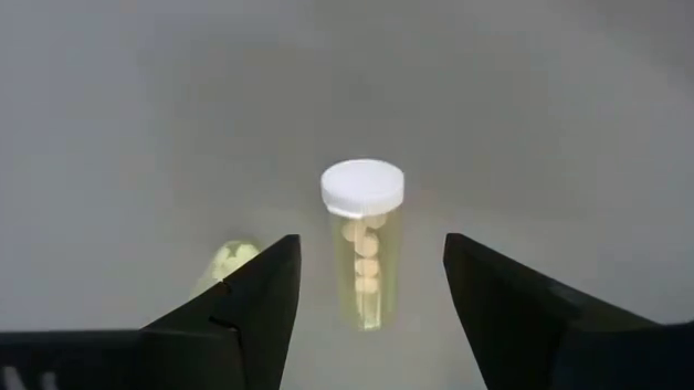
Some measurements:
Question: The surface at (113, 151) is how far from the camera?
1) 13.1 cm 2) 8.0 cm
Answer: 1

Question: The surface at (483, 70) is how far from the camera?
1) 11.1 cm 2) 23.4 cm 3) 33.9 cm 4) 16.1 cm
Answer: 1

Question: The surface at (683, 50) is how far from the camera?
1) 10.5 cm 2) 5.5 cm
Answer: 1

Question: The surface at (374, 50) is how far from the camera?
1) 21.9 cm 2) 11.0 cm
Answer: 2

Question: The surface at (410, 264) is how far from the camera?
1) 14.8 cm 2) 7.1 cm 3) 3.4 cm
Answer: 1

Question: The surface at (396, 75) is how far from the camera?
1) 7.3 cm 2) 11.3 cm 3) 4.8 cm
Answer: 2

